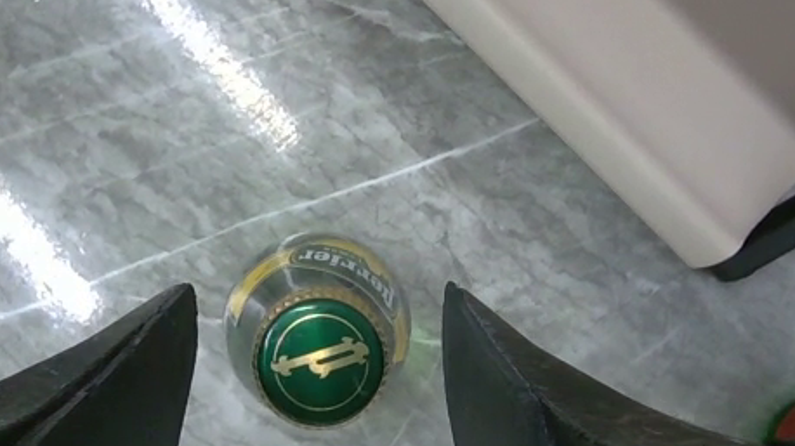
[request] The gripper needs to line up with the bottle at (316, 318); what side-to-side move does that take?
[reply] Roughly 1 millimetre to the right.
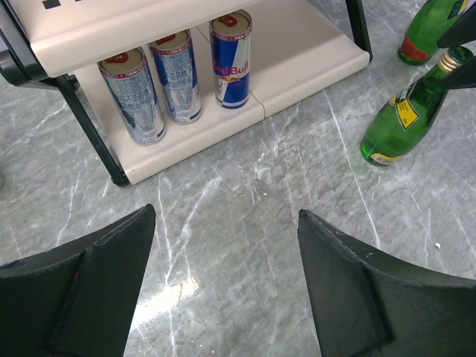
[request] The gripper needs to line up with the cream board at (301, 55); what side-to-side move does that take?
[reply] Roughly 114 millimetres to the right.
